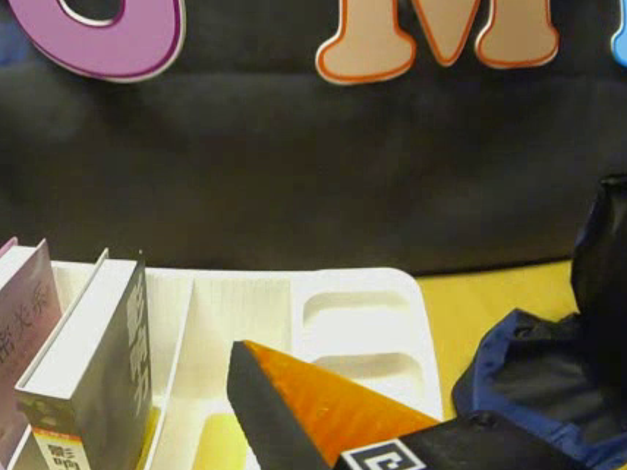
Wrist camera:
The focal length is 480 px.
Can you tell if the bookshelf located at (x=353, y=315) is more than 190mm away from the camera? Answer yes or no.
yes
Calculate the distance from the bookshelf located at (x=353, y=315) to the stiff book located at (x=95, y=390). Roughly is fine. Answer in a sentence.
distance from the bookshelf located at (x=353, y=315) to the stiff book located at (x=95, y=390) is roughly 212mm
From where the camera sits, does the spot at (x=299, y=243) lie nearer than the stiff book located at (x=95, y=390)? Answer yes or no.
no
